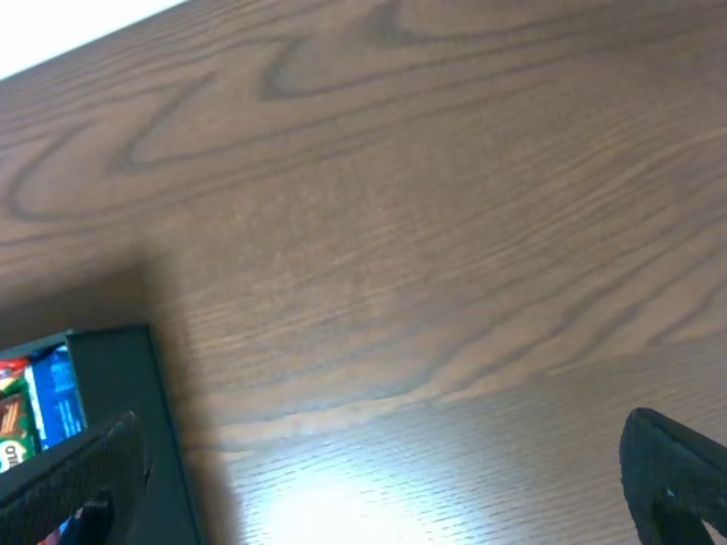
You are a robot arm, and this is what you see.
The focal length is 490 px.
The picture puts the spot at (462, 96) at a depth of 0.341 m.
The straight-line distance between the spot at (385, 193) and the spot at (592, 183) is 0.140 m.
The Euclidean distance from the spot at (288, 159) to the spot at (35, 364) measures 0.217 m.
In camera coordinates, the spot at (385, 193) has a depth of 0.349 m.
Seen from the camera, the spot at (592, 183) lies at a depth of 0.322 m.
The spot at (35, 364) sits 0.322 m from the camera.
